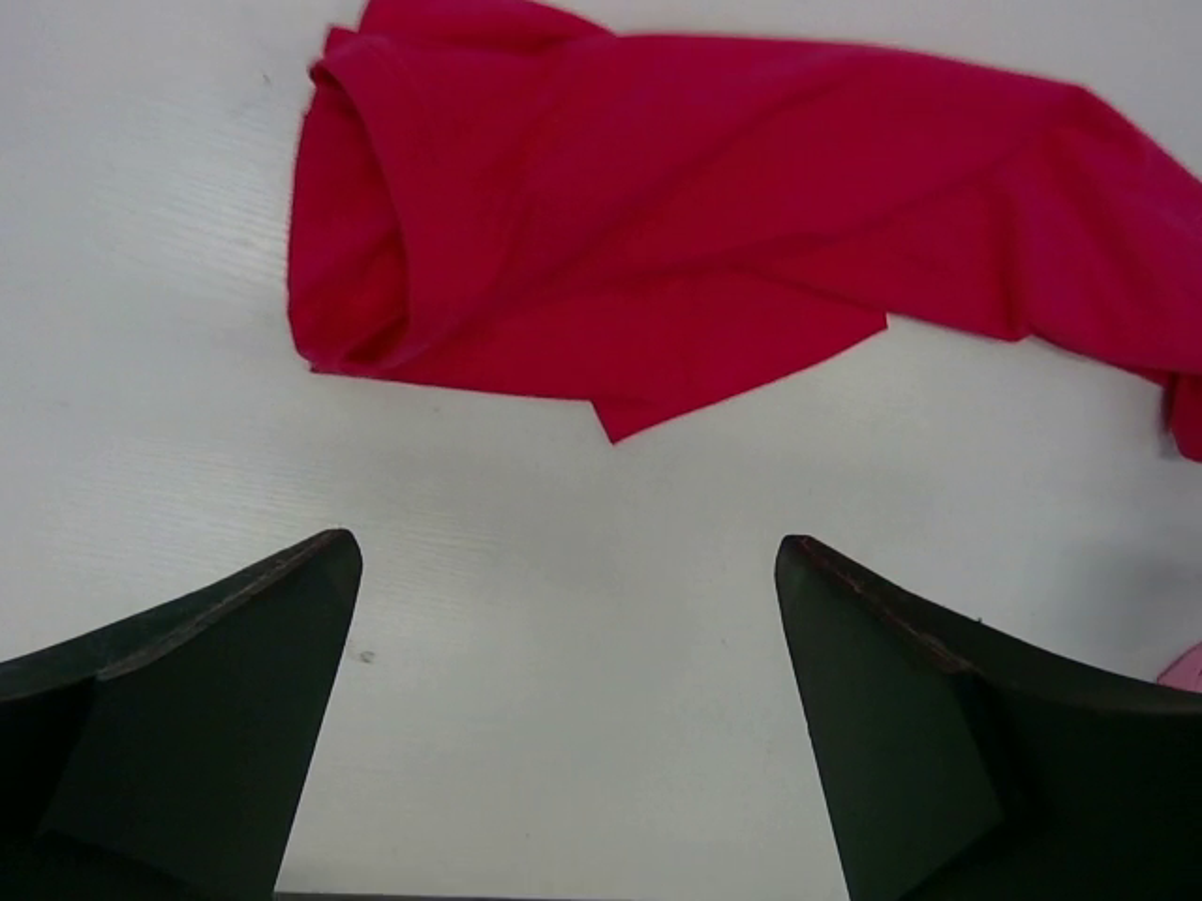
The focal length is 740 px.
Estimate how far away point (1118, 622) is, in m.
0.495
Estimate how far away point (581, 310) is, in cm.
35.5
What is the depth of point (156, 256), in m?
0.309
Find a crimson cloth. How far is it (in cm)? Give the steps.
Pixel: (549, 205)
Edges: (737, 394), (784, 42)
Span in the image = sqrt((784 - 737)^2 + (394 - 42)^2) = 355 px
Real span ≈ 17.1 cm
Distance from the camera = focal length * real span / span in the image = 740 * 17.1 / 355 = 35.6 cm
